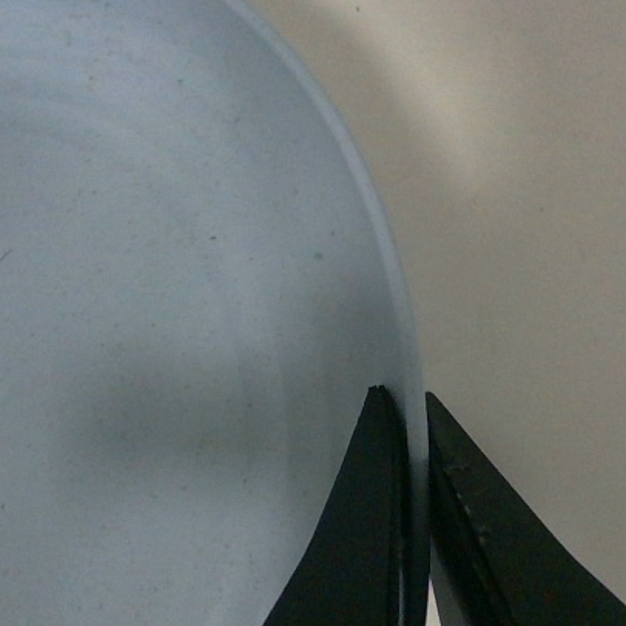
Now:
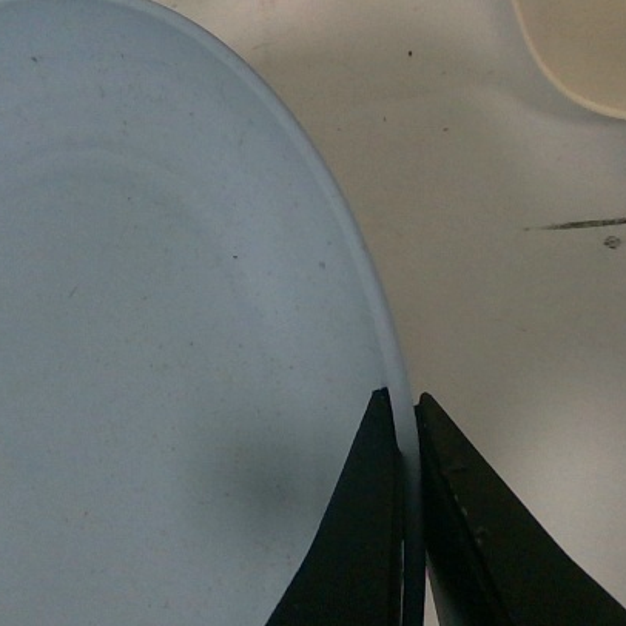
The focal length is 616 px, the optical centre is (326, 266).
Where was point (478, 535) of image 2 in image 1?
on the gripper
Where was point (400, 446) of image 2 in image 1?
on the gripper
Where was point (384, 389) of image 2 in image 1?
on the gripper
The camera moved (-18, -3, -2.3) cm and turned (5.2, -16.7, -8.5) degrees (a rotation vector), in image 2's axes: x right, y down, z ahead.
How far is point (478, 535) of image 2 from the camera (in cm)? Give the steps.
Match in image 1: it moves with the camera, so can't triangulate
Estimated depth ≈ 6.9 cm
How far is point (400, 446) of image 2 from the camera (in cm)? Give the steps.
Match in image 1: it moves with the camera, so can't triangulate
Estimated depth ≈ 8.6 cm
